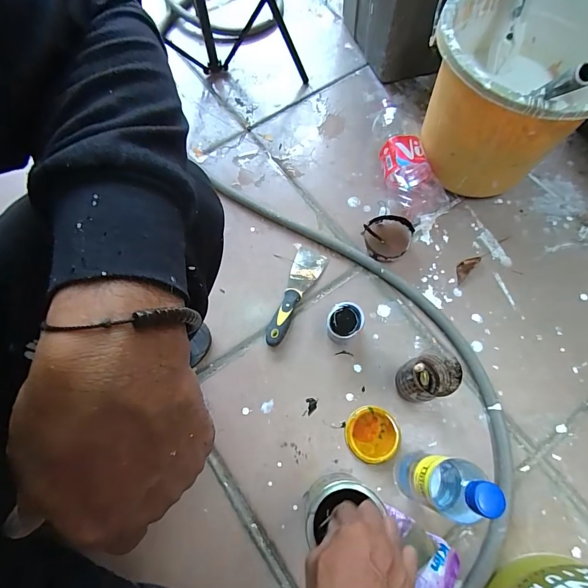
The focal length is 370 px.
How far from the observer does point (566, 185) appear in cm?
72.9

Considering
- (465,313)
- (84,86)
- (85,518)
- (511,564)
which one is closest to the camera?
(85,518)

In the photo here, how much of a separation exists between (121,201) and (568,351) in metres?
0.711

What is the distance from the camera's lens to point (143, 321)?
0.151 m

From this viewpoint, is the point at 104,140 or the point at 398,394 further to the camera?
the point at 398,394

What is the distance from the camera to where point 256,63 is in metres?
0.858

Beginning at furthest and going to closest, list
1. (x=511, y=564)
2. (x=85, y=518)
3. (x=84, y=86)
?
(x=511, y=564), (x=84, y=86), (x=85, y=518)

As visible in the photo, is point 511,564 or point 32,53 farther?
point 511,564

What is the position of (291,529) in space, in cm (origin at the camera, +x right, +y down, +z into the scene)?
(-0.3, 33.9, 52.6)

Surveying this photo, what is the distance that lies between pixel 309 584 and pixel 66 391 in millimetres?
312

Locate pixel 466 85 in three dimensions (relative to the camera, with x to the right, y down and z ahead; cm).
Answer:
(24.1, -29.0, 51.0)

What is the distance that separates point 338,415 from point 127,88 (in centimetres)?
51.3

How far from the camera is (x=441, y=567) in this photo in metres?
0.495

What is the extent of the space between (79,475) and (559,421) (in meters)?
0.669

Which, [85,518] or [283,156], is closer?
[85,518]

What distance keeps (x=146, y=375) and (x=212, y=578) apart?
0.504 metres

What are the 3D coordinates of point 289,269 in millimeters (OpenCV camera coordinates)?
(-8, -46, 672)

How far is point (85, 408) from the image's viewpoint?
14.2 centimetres

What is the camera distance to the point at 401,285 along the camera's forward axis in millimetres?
658

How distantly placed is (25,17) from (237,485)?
56.2cm

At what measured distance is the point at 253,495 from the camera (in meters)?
0.543

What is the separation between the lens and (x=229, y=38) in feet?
2.980

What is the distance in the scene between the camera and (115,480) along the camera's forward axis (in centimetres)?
16.0
